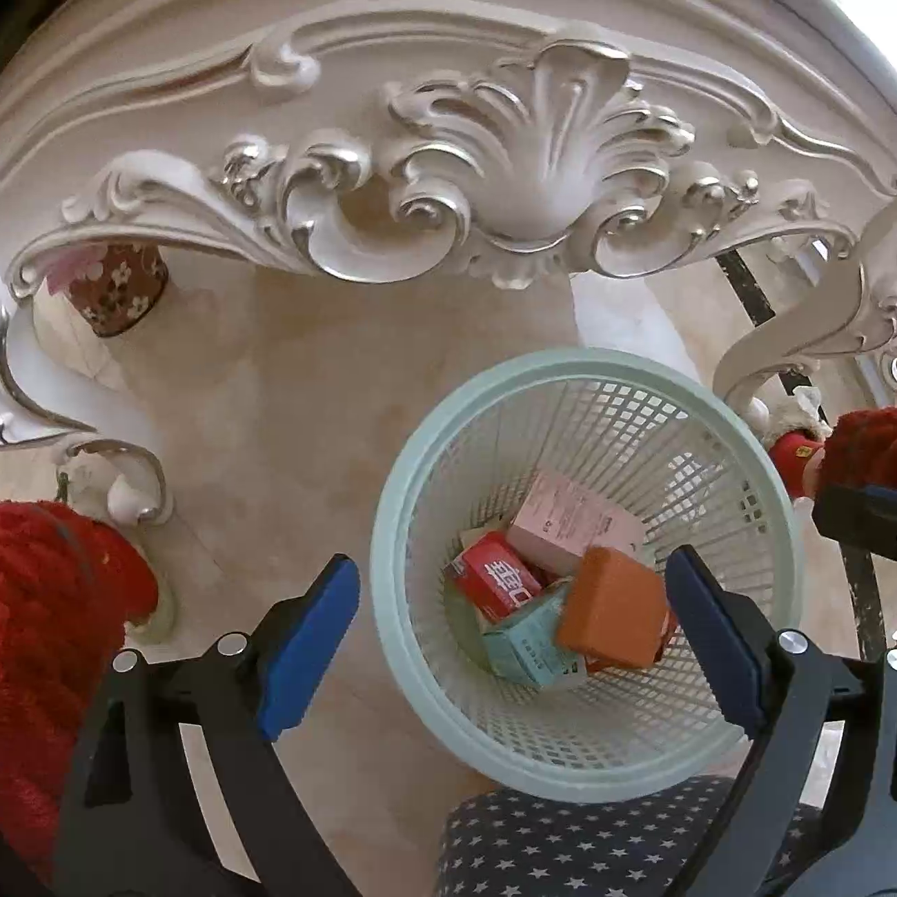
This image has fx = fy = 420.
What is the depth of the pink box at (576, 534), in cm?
34.4
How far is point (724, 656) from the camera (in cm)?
7.3
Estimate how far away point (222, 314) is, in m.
0.471
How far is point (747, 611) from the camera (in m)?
0.078
